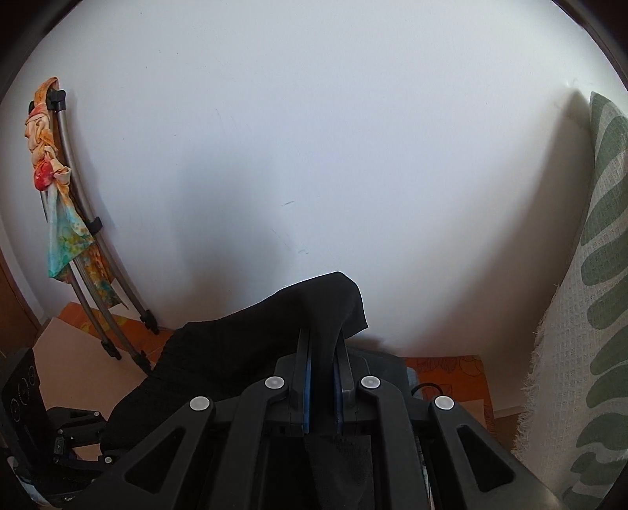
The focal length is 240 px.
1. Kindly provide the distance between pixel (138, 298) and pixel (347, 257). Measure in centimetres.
38.9 centimeters
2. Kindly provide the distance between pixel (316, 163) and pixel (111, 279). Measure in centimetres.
39.1 centimeters
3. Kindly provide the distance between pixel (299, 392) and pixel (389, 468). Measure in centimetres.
4.0 centimeters
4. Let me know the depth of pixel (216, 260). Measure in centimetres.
27.3 centimeters
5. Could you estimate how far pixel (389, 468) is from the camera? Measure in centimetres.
4.0 centimeters
